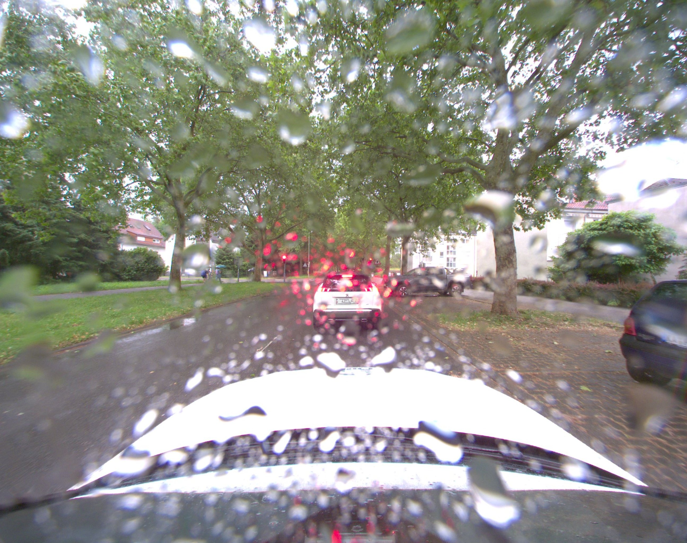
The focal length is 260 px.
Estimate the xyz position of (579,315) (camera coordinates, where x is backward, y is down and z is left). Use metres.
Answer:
(-7.76, 1.36, -6.97)

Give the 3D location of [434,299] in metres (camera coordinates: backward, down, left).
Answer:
(-13.98, 1.56, -4.66)

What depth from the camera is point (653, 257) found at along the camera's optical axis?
12303mm

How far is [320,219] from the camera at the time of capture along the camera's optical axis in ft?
99.1

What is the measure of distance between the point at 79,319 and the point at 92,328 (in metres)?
1.15

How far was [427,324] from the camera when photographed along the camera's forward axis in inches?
281

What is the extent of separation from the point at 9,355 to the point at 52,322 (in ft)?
8.41

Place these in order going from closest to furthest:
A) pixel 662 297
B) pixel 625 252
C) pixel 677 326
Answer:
pixel 677 326 < pixel 662 297 < pixel 625 252

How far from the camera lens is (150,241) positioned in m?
59.2

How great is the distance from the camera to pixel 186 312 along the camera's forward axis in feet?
29.7

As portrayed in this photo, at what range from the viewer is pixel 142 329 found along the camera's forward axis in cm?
693

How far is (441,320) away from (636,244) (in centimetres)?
1221

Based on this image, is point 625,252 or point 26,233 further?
point 26,233

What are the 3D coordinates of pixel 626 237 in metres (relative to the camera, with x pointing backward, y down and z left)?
(-12.16, -1.51, -13.14)

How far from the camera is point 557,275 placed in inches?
704

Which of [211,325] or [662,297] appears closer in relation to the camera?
[662,297]

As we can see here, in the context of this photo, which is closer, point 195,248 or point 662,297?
point 662,297

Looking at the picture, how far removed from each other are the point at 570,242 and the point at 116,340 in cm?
2030

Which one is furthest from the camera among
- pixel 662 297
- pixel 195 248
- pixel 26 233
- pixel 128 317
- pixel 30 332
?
pixel 195 248

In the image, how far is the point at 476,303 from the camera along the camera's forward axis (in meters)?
11.9

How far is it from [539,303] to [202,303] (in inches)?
565

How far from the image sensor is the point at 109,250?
26114 millimetres

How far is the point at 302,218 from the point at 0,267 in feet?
84.4
